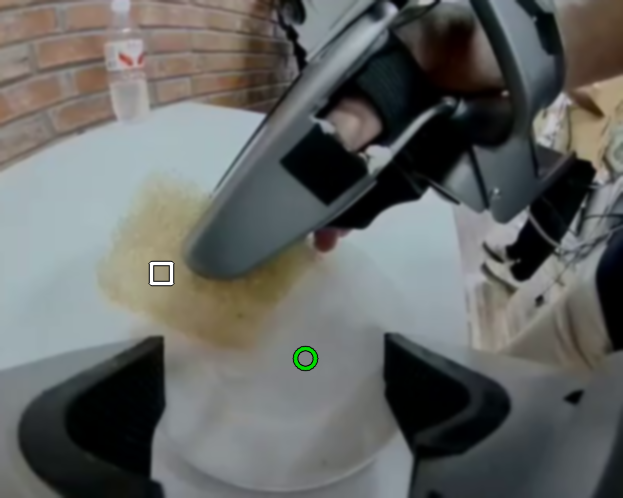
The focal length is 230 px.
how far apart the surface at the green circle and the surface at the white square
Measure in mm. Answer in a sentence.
The Euclidean distance from the surface at the green circle to the surface at the white square measures 83 mm.
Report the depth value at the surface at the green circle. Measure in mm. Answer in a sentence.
Along the camera's viewing axis, the surface at the green circle is 117 mm out.
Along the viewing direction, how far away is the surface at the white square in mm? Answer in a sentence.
The z-distance from the camera to the surface at the white square is 101 mm.
